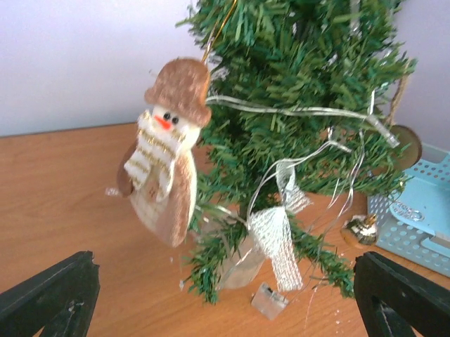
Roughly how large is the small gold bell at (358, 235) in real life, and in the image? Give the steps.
Actual size ≈ 3.6 cm
Edge pixels: (357, 215), (360, 248)
Size in the image = sqrt((360 - 357)^2 + (248 - 215)^2) = 33 px
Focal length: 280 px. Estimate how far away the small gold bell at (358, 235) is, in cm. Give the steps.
Depth = focal length * actual size / size in the image = 280 * 3.6 / 33 = 30.5 cm
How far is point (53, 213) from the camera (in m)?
0.401
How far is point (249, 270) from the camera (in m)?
0.341
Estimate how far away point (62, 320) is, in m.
0.081
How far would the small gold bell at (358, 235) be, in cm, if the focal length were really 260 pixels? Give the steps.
Depth = focal length * actual size / size in the image = 260 * 3.6 / 33 = 28.4 cm
